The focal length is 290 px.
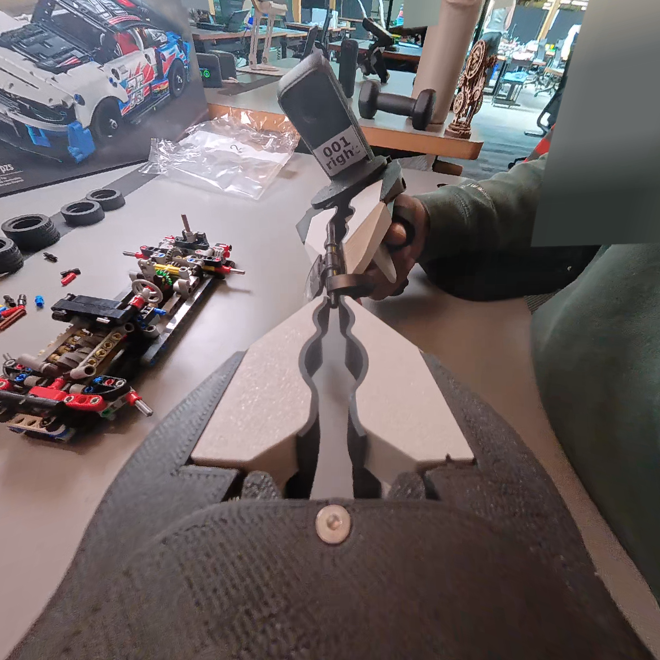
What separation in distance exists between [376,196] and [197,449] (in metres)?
0.184

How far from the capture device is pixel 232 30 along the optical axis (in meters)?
2.636

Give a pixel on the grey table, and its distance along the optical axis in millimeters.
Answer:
(252, 219), 420 millimeters

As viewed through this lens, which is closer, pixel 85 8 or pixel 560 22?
pixel 85 8

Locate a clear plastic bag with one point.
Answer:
(225, 155)

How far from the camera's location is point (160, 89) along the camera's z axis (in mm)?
503

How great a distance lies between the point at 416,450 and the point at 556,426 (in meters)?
0.234

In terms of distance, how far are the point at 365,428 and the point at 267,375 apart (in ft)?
0.108

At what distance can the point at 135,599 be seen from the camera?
0.043 metres

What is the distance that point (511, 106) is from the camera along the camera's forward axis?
454.3 centimetres

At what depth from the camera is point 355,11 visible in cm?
387.5

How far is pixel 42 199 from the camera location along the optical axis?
414mm

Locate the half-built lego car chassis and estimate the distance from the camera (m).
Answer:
(113, 335), 0.218 m

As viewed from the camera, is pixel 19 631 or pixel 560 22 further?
pixel 560 22

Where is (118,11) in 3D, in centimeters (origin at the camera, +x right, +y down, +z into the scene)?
(-30.7, -46.3, 41.9)

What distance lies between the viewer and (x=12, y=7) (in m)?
0.347

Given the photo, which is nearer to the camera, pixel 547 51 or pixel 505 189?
pixel 505 189

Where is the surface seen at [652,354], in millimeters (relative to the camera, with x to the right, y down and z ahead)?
(211, 15, 186)

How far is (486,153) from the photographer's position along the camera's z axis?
3.040 meters

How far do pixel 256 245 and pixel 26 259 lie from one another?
0.244 metres
